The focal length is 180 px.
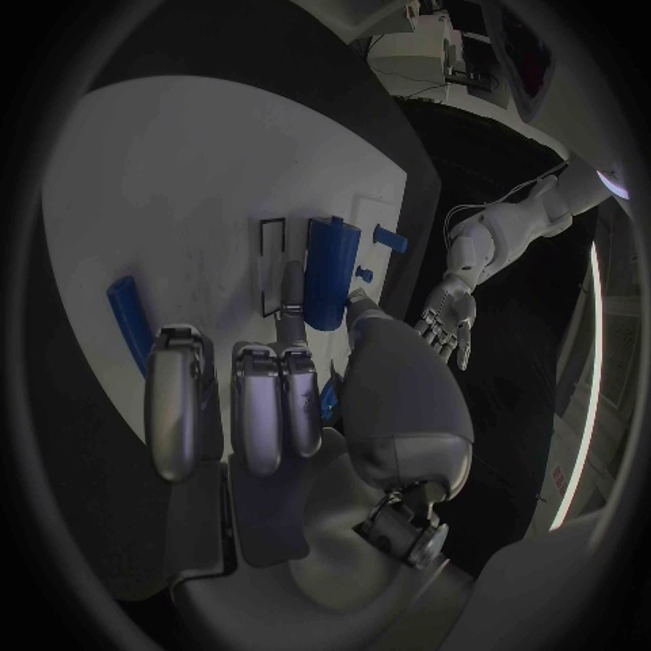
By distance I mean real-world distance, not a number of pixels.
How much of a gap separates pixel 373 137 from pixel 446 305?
0.264 m

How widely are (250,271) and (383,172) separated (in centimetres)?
19.5

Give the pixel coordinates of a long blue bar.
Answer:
(129, 324)

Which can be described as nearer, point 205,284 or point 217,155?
point 217,155

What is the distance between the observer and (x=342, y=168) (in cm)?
14.4

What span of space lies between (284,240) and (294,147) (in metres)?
0.056

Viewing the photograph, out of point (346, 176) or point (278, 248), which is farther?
point (346, 176)

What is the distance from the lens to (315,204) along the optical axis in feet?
0.453

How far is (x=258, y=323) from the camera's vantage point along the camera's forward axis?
142 mm

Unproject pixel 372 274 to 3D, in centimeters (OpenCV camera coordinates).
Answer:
(6.1, -4.9, 21.3)

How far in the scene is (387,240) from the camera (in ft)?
0.692

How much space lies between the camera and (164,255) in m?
0.071

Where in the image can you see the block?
(330,271)

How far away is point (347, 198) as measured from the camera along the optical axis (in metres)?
0.165

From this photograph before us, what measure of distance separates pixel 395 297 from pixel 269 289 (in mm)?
400

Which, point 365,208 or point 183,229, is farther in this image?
point 365,208

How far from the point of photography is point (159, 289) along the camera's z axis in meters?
0.074

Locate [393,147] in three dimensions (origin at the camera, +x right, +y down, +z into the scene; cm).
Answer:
(10.0, -19.7, 19.4)

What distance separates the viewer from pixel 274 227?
0.353ft
